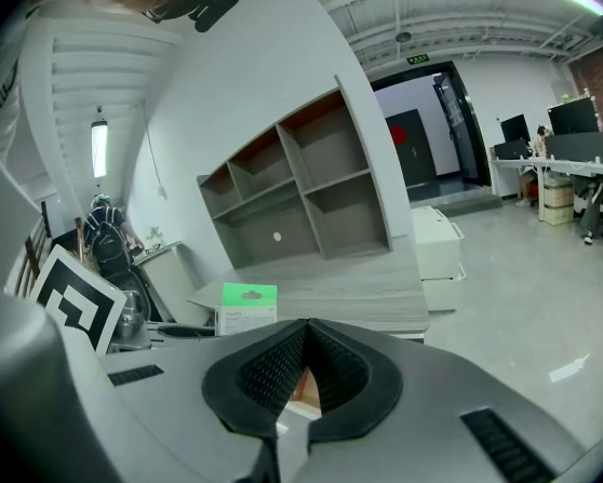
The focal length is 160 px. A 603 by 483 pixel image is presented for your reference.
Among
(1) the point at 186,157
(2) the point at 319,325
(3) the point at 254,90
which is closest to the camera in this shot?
(2) the point at 319,325

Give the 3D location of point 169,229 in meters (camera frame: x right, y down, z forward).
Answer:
(-1.463, -0.123, 1.553)

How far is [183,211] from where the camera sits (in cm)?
125.4

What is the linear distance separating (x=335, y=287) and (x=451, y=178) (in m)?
4.726

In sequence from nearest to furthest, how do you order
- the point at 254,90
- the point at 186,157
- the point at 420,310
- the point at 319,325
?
the point at 319,325
the point at 420,310
the point at 254,90
the point at 186,157

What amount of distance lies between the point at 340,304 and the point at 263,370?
1.085ft

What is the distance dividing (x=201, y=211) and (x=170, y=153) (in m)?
0.627

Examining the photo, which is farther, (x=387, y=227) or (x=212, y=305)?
(x=212, y=305)

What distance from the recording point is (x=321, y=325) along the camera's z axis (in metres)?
0.095

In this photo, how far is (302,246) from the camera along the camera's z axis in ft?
2.683

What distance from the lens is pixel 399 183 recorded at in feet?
1.684

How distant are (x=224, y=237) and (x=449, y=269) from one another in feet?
4.376

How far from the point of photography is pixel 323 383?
0.080m

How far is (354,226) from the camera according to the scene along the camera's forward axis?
2.134 feet

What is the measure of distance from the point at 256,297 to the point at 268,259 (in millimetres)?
762

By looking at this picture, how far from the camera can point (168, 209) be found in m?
1.410

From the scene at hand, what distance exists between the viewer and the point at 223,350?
0.209 ft

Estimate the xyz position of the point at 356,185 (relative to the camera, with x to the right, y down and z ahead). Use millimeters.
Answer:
(207, -215, 584)

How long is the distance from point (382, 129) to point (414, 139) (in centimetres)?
442.3

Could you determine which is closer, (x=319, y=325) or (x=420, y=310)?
(x=319, y=325)

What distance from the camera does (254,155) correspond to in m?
0.715

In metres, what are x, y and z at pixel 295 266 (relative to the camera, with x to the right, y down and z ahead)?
(-0.026, 0.106, 0.694)

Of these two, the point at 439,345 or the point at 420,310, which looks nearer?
the point at 420,310
